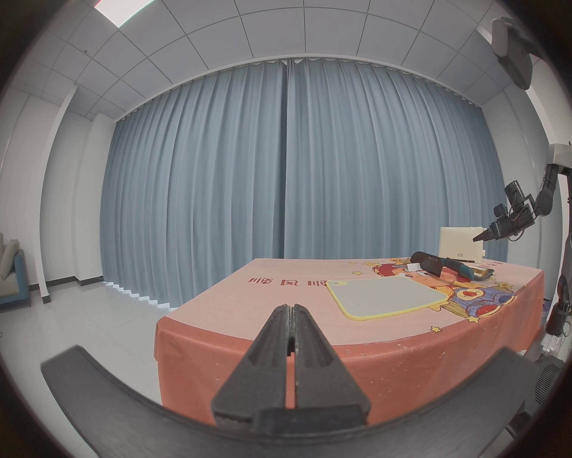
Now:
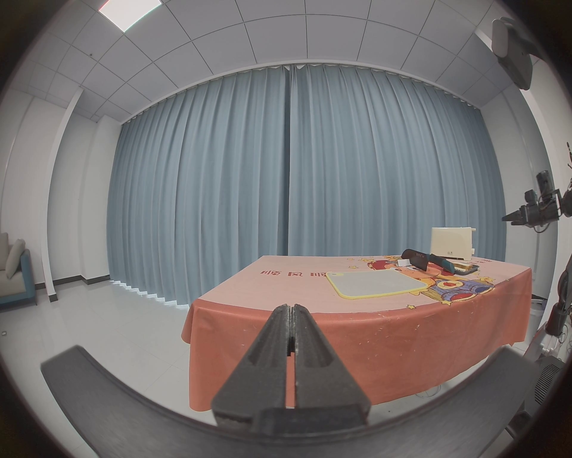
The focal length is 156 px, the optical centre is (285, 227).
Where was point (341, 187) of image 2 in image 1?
[341, 184]
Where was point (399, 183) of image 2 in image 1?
[401, 181]
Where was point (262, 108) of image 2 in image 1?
[258, 103]
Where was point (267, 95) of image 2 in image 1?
[263, 90]
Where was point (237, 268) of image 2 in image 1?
[230, 270]
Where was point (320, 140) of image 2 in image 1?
[318, 136]
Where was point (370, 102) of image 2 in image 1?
[370, 97]
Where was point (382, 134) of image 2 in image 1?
[384, 129]
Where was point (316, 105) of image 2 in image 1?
[314, 100]
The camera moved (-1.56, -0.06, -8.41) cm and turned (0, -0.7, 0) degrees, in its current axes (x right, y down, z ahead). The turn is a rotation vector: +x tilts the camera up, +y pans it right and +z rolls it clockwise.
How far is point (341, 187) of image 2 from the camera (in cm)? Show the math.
In image 1: (341, 184)
Lens distortion: small
Without the rotation = (341, 184) rotated by (0, 0.7, 0) degrees = (343, 184)
Parallax in y = 184 − 187 = -3 px, too small to triangulate
Depth by eye ≈ 128.3 cm
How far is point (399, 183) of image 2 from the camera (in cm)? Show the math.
In image 1: (401, 181)
Lens distortion: too large to triangulate
Depth by eye ≈ 121.3 cm
